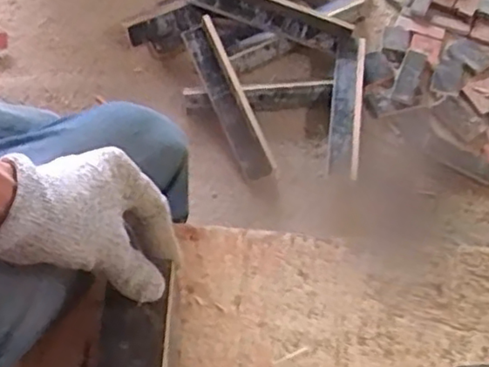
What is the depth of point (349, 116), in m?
1.36
